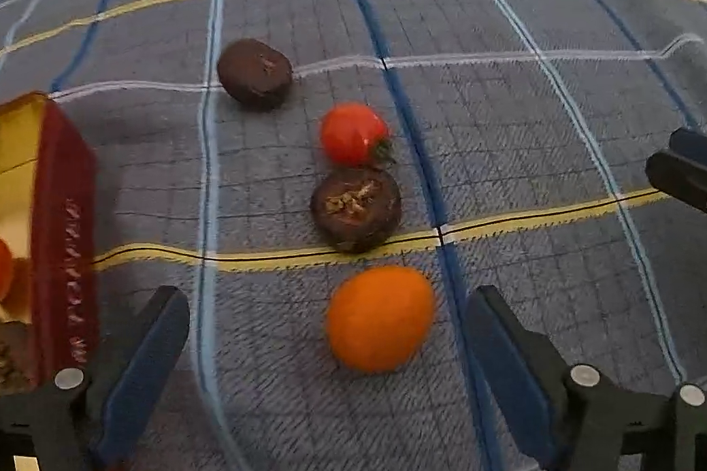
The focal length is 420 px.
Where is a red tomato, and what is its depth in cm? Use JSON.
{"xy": [356, 136], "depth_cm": 17.7}
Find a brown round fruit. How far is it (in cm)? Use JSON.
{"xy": [356, 206], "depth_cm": 16.4}
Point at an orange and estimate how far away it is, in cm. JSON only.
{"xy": [378, 320], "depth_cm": 13.0}
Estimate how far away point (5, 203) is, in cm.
19.5
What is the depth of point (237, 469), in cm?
12.7
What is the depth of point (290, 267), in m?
0.173
